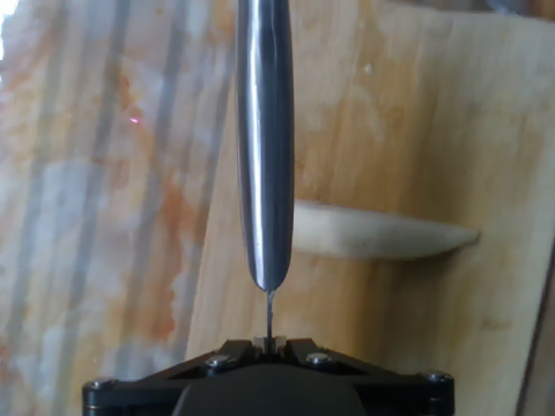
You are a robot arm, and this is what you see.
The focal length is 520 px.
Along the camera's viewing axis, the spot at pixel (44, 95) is 35.2 centimeters out.
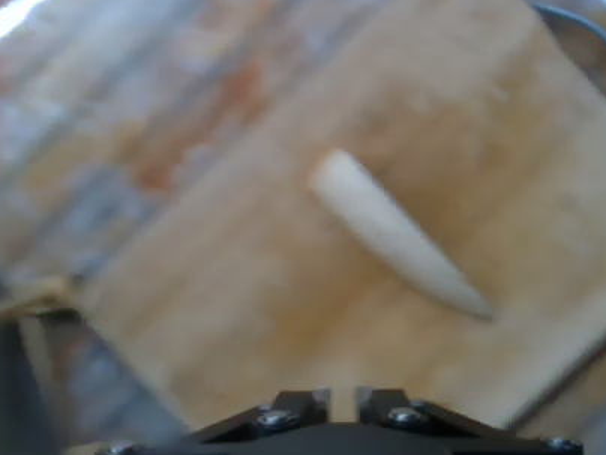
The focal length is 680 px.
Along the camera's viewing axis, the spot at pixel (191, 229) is 44.3 centimeters out.
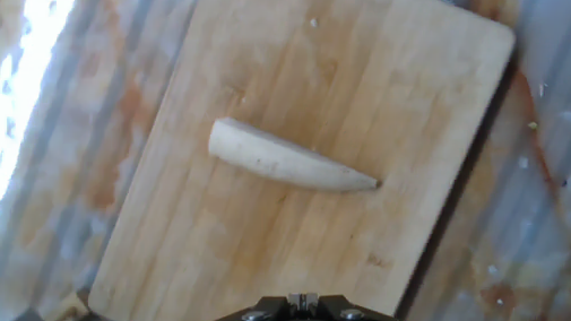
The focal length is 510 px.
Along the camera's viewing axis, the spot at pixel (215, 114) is 40.8 centimeters out.
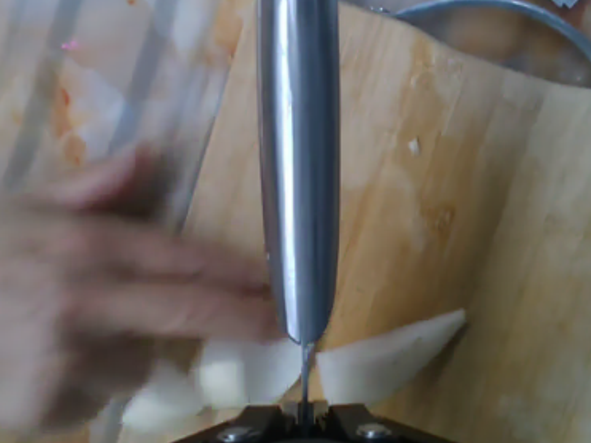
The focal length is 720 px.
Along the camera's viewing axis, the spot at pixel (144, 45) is 32.9 centimeters out.
